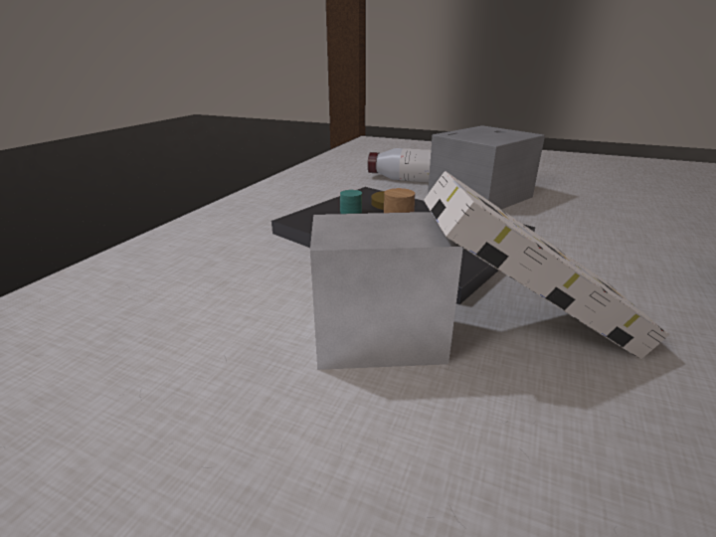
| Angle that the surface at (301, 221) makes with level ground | 0 deg |
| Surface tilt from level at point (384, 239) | 0 deg |
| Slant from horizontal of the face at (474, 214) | 90 deg |
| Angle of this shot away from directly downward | 62 deg |
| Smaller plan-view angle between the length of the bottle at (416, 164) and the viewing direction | 75 deg |
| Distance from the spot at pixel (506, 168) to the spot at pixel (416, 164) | 5.4 in |
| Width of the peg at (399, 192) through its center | 1.2 in |
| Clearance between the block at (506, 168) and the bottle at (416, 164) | 0.3 in |
